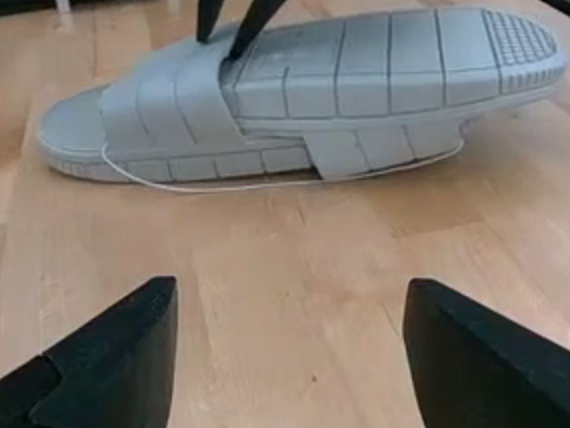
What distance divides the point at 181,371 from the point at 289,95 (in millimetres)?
147

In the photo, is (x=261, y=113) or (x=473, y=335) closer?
(x=473, y=335)

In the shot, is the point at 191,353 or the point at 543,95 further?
the point at 543,95

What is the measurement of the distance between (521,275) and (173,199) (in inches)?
7.04

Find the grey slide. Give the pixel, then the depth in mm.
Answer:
[351, 75], 321 mm

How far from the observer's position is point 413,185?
1.157ft

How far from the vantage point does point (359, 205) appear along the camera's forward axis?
34.0 cm

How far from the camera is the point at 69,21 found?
1.972 feet

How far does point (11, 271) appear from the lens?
31.0cm

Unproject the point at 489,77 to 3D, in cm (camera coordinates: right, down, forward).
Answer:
(9.5, -6.4, 30.9)

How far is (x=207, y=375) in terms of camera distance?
10.03 inches

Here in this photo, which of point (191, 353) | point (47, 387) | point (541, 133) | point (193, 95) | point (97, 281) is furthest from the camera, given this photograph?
point (541, 133)

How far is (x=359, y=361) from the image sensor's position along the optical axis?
0.258m

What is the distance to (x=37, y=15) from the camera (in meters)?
0.619

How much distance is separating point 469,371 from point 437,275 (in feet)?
0.706

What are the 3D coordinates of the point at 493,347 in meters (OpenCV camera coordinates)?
(0.025, 0.016, 0.081)

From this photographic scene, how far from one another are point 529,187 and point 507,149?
37mm

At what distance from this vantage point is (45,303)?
11.46 inches
